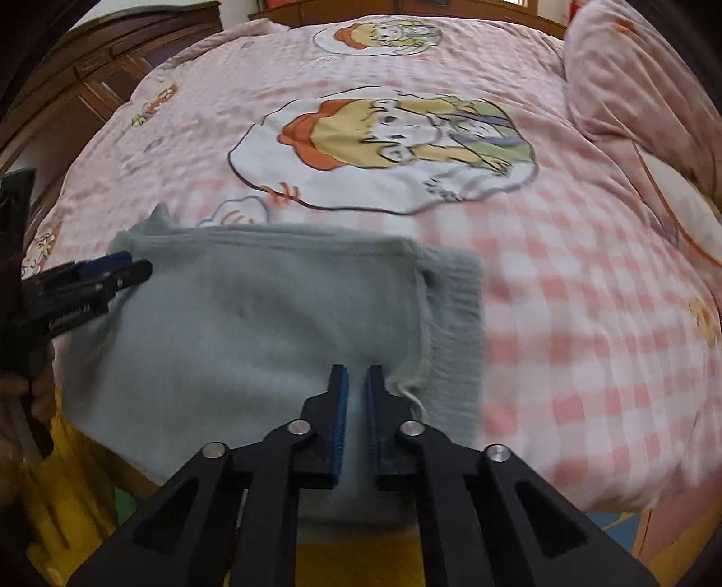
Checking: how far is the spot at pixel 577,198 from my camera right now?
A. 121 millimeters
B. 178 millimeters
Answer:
B
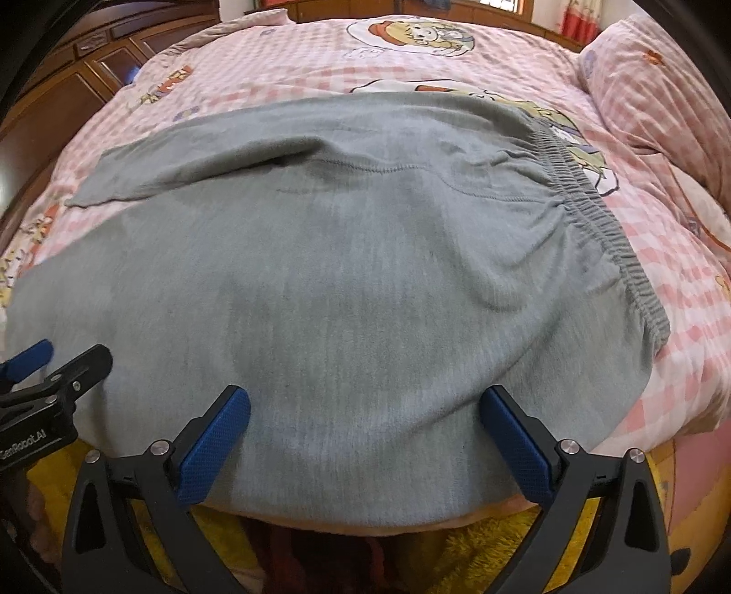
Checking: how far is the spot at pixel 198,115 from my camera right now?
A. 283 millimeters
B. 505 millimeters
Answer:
A
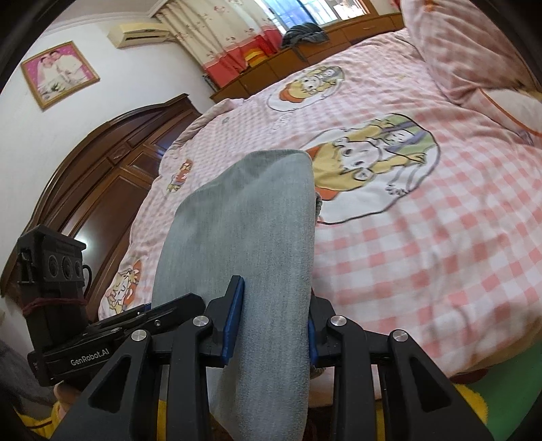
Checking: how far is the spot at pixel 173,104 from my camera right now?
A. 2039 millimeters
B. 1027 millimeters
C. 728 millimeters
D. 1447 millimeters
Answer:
D
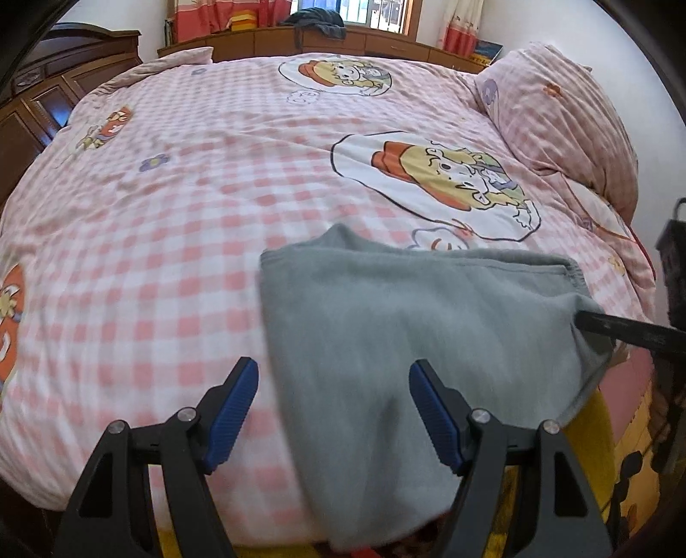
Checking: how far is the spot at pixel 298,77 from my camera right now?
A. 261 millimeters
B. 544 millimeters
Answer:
B
